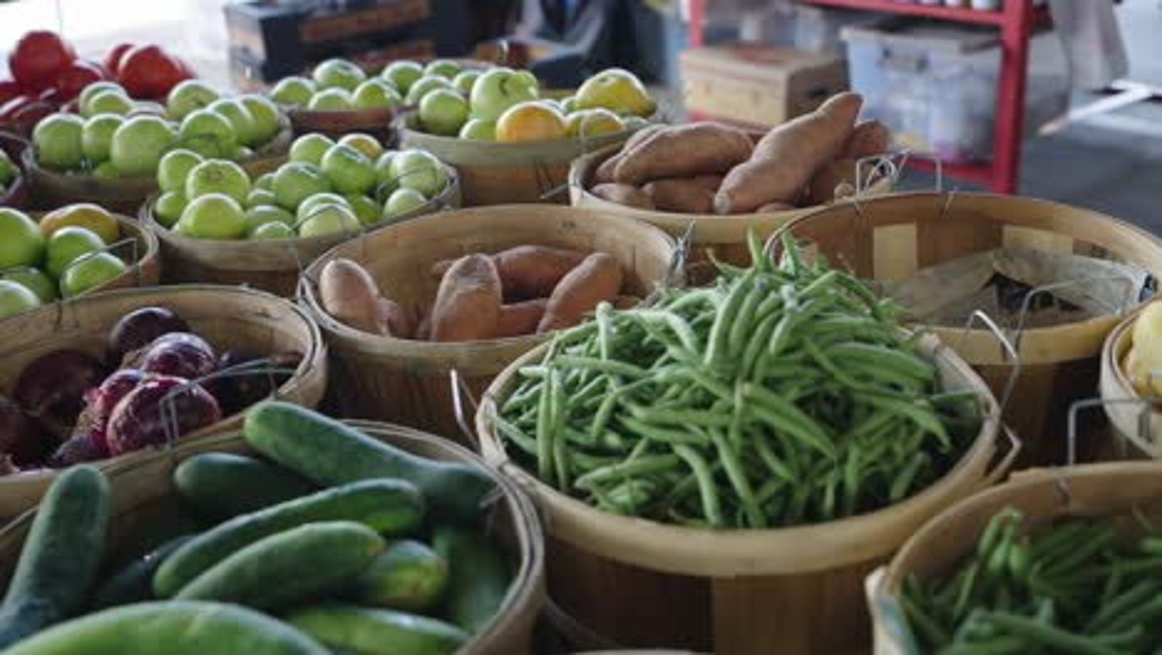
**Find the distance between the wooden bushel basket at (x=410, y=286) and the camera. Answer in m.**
about 1.90 m

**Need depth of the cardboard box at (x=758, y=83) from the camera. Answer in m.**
about 3.47 m

